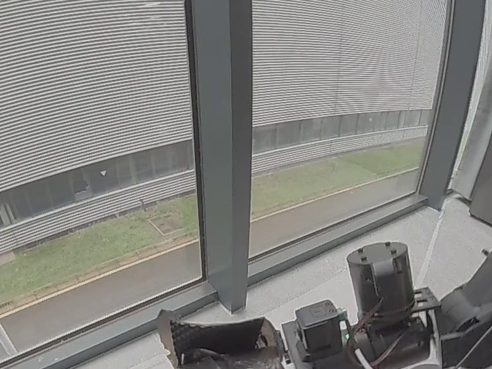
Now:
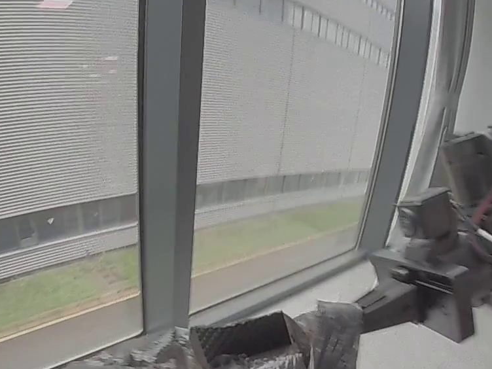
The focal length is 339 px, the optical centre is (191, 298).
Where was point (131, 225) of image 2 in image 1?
[185, 172]
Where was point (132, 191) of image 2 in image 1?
[184, 139]
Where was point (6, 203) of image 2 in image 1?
[60, 159]
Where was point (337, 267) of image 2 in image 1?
[397, 211]
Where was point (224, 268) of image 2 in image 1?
[282, 213]
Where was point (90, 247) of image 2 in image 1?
[145, 197]
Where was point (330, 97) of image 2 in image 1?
[385, 33]
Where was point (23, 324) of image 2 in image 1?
[83, 275]
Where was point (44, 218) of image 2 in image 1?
[96, 171]
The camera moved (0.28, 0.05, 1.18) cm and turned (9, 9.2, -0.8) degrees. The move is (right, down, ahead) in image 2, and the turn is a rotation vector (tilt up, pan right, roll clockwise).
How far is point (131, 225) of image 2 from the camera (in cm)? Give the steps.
Match in image 1: (185, 172)
Lens distortion: small
Corrected for the turn = (185, 172) rotated by (-9, -9.2, 0.8) degrees = (133, 228)
Parallax in y = 228 - 225 = 3 px, too small to triangulate
Estimated depth ≈ 85.9 cm
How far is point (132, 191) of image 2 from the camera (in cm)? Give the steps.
Match in image 1: (184, 139)
Lens distortion: too large to triangulate
Estimated depth ≈ 81.4 cm
